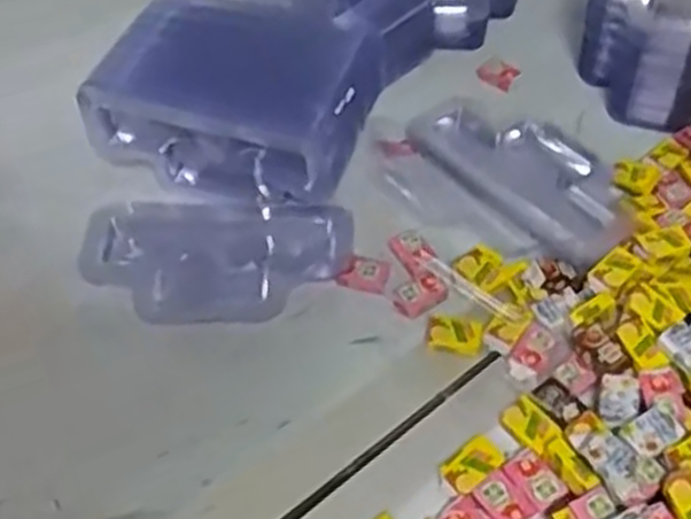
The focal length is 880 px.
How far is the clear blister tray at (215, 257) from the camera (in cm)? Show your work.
Edges: (78, 261), (351, 261)
True size: about 14.4 cm
Size in pixels = 351 - 78 = 273 px
Distance = focal length * true size / size in pixels = 880 * 14.4 / 273 = 46.4 cm
